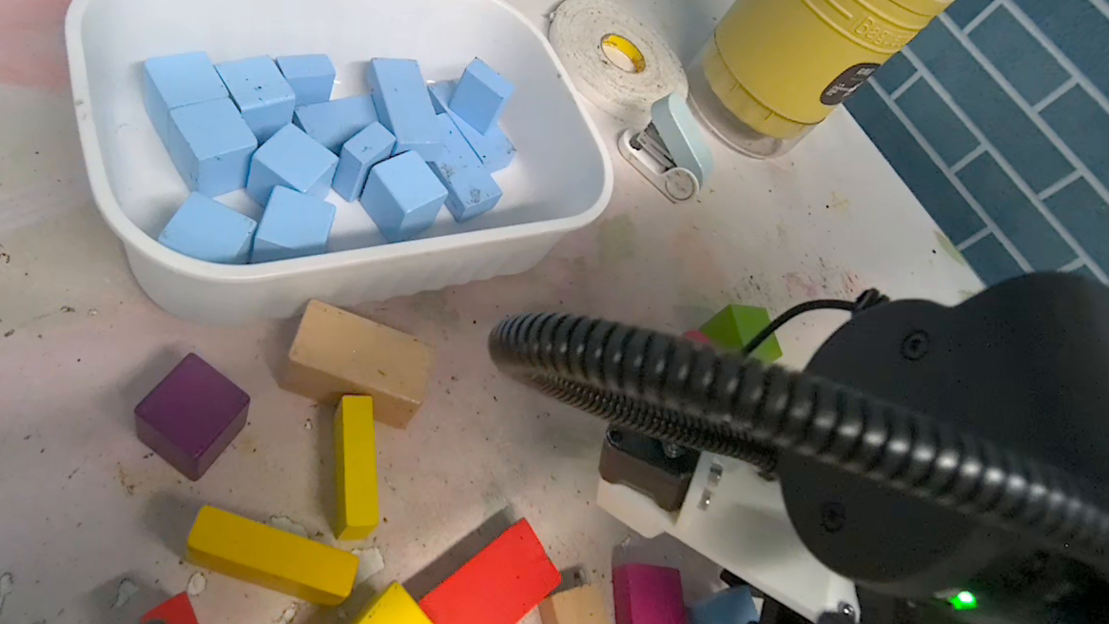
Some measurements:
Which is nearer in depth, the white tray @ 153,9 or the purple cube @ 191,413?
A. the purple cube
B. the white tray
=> A
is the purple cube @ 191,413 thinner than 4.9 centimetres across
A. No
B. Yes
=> B
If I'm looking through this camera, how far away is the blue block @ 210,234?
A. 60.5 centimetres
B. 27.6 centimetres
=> B
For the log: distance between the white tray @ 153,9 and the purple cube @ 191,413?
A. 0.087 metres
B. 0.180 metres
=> B
